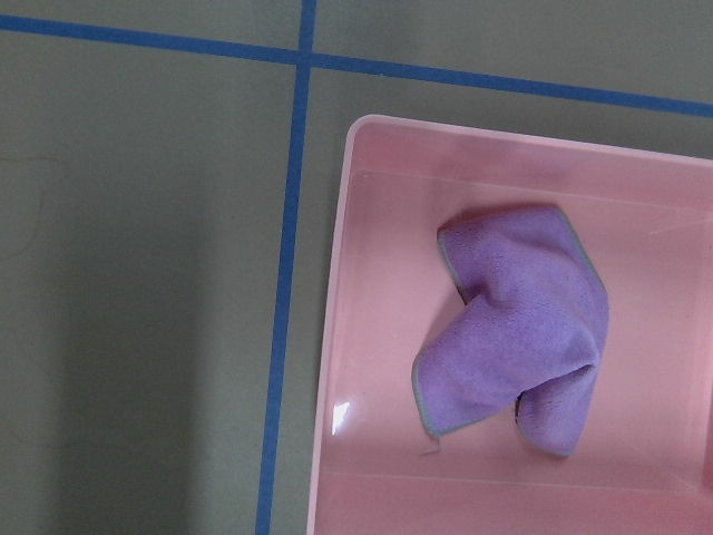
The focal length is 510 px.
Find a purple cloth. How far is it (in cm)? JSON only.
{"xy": [526, 339], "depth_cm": 30.9}
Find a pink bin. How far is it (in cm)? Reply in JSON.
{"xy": [637, 476], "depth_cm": 39.8}
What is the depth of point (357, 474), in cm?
37.6
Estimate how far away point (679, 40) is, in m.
0.400
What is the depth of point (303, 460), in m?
0.374
